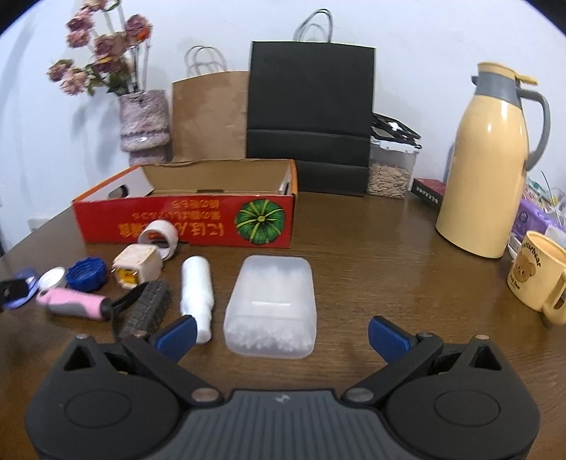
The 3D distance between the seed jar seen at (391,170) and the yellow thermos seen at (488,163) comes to twenty-five centimetres.
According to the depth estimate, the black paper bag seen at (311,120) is forty-eight centimetres from the camera.
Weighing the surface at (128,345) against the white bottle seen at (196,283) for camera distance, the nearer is the surface at (128,345).
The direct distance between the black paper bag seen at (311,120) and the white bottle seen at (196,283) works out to forty-one centimetres.
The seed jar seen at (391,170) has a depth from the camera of fifty-one centimetres.
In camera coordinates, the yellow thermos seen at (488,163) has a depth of twenty-eight centimetres.
